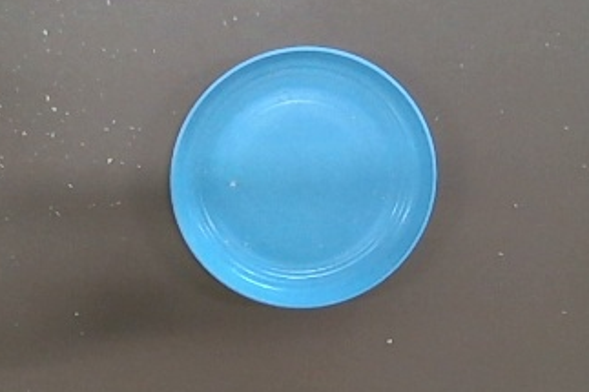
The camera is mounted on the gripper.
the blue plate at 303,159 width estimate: 19.7 centimetres
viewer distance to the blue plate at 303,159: 53.9 centimetres
